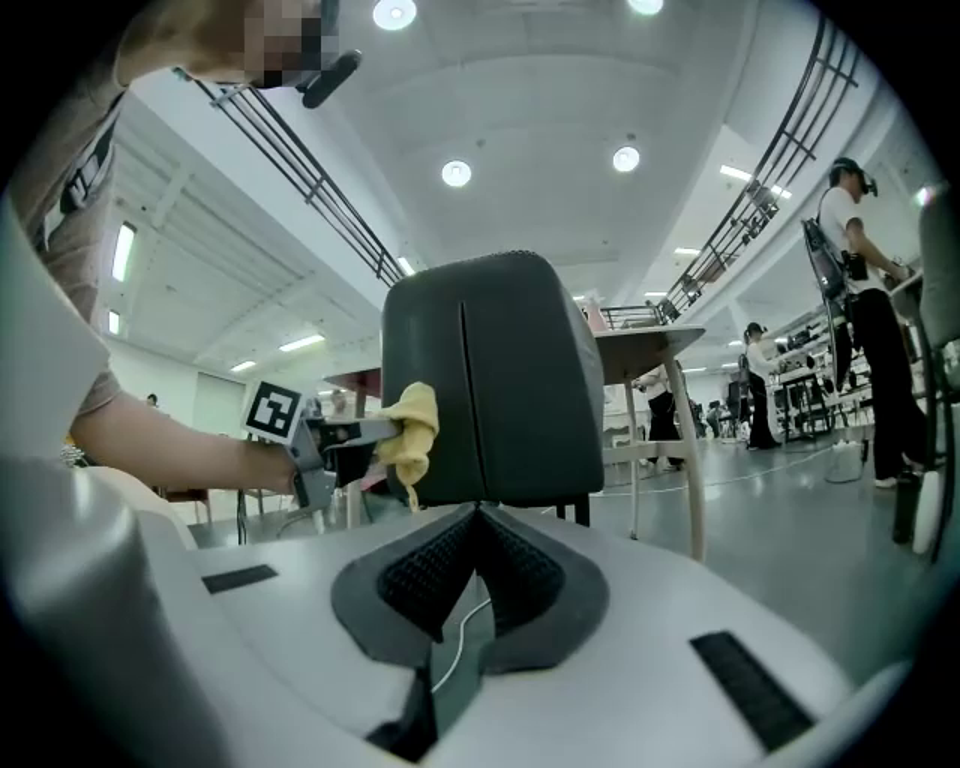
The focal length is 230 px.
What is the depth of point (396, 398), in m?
0.383
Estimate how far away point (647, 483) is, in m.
1.714
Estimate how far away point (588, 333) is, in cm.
37.7
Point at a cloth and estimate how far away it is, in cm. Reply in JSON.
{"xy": [413, 428], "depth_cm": 30.4}
